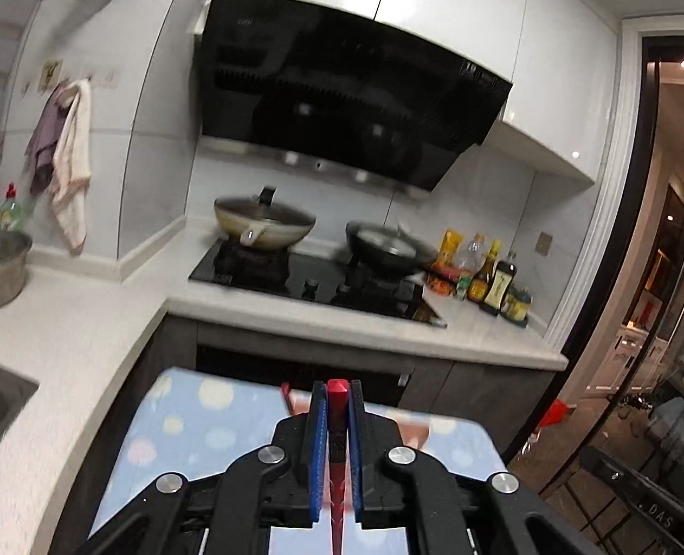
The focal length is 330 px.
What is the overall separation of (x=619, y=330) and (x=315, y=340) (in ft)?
9.471

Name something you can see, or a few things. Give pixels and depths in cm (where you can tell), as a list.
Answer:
- basket [412,429]: 41.1 cm
- red chopstick [336,494]

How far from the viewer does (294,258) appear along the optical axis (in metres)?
1.207

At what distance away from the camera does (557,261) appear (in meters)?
1.154

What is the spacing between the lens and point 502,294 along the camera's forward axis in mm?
1190

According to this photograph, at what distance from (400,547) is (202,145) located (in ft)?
4.224

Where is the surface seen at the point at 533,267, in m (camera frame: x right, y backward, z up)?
(0.839, -1.292, 0.056)

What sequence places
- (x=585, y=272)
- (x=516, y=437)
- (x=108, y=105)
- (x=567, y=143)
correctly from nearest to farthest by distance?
(x=108, y=105) → (x=567, y=143) → (x=585, y=272) → (x=516, y=437)

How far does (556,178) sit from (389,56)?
3.080 feet

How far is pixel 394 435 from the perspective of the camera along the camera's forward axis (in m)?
0.086

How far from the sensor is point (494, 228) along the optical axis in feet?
4.666

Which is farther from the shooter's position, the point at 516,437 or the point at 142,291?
the point at 516,437

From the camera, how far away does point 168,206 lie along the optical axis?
0.972 metres

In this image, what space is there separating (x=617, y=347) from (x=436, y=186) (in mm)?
2584

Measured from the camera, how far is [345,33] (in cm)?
71.3

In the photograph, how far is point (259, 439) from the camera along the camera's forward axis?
0.466 m

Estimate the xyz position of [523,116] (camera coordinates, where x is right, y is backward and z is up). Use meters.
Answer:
(0.572, -0.857, 0.524)

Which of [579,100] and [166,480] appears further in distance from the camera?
[579,100]
